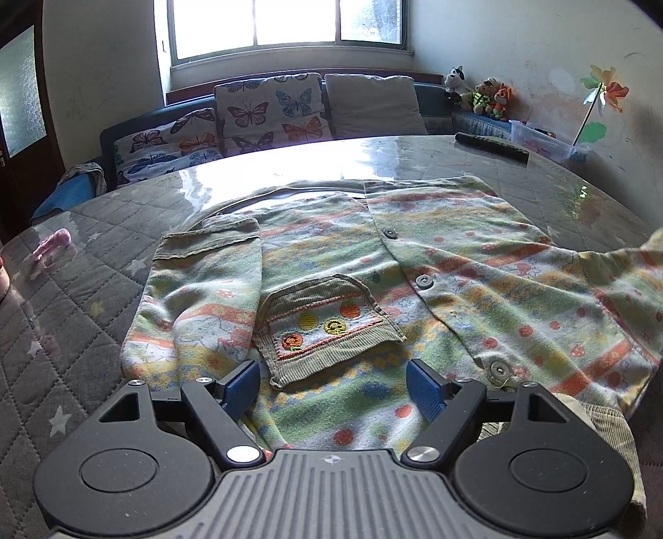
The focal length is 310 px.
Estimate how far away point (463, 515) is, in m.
0.040
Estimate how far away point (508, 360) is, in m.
0.153
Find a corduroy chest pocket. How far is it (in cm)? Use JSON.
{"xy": [314, 324], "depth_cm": 19.2}
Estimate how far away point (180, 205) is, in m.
0.342
